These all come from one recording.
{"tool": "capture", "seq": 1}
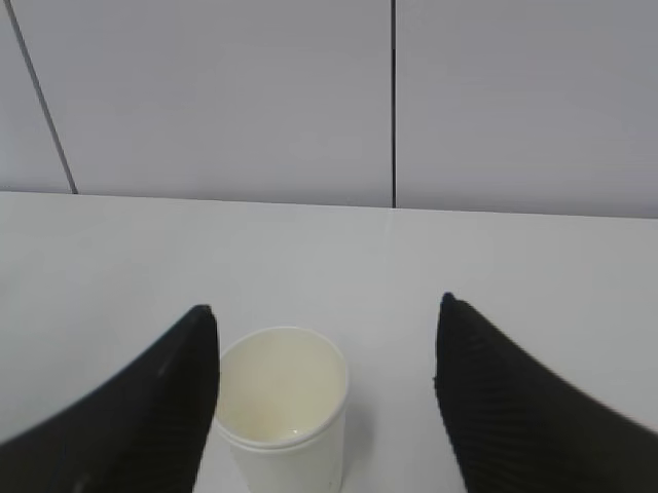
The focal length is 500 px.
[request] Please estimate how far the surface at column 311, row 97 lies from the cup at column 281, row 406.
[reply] Approx. 0.327m.
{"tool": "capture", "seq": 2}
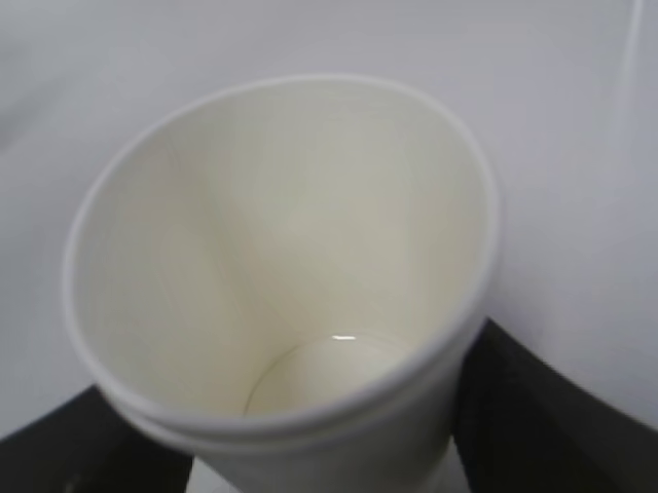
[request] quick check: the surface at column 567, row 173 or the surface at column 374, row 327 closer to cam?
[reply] The surface at column 374, row 327.
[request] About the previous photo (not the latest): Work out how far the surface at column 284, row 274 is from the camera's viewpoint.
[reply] Approx. 0.462m.
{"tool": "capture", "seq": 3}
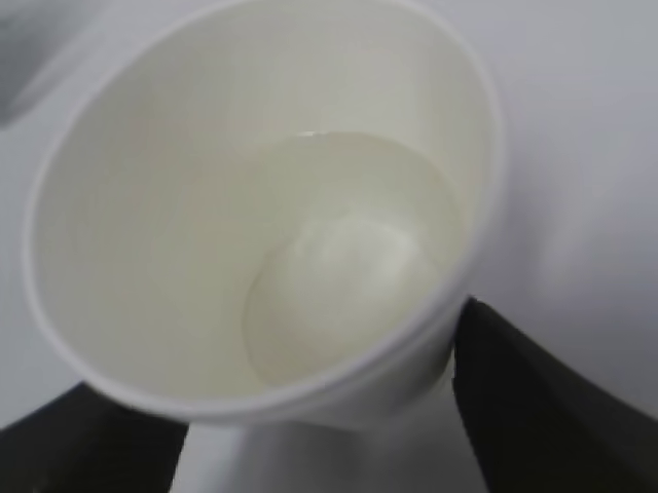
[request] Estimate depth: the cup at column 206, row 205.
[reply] Approx. 0.129m.
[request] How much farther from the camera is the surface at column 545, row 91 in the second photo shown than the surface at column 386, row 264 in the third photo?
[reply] 0.096m.
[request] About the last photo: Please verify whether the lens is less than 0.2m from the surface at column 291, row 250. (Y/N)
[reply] Y.
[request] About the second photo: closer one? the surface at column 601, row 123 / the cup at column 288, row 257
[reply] The cup at column 288, row 257.
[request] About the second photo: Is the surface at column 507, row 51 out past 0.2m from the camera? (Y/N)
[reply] Y.
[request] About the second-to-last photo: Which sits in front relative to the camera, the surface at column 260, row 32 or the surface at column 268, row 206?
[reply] The surface at column 268, row 206.
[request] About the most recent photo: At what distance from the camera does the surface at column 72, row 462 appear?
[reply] Approx. 0.066m.
